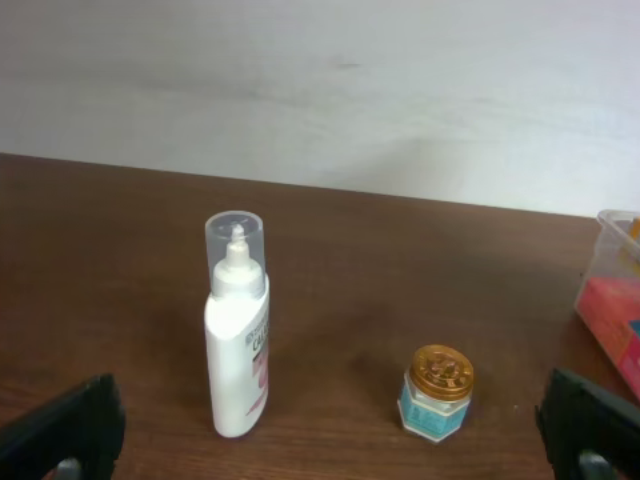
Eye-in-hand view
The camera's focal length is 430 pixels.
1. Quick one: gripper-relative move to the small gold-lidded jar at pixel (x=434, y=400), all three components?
60 mm right, 131 mm down and 123 mm forward.
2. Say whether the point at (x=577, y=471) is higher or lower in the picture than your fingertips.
Lower.
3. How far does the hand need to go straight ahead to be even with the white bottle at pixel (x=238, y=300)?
Roughly 118 mm.
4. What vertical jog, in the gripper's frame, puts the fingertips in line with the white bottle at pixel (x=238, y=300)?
55 mm down.
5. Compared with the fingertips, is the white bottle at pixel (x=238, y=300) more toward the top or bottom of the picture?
Top.
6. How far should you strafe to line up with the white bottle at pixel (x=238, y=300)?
51 mm left.
